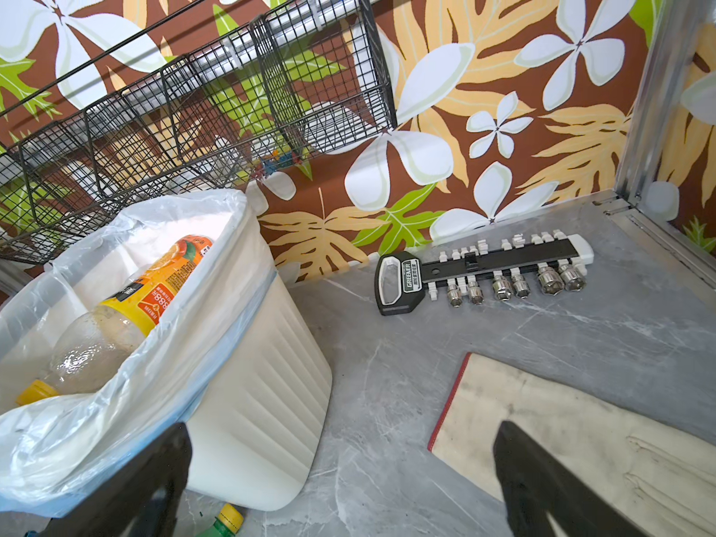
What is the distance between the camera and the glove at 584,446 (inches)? I'd say 12.2 in.
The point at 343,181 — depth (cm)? About 52.7 cm.
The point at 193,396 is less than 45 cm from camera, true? Yes.
